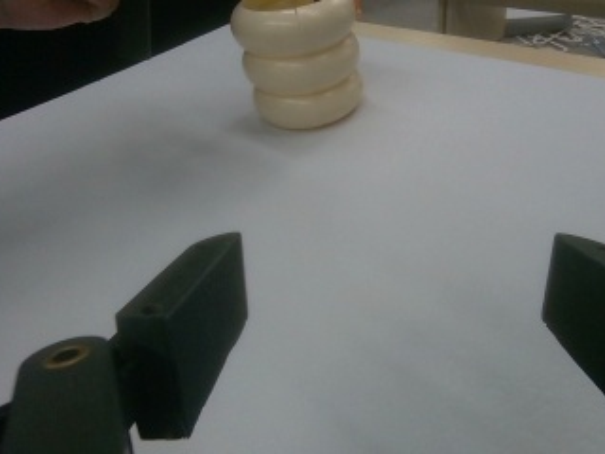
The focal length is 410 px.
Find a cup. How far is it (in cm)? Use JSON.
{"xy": [299, 65], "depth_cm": 32.7}
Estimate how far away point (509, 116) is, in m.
0.35
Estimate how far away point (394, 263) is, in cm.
24.8
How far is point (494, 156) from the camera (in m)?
0.32
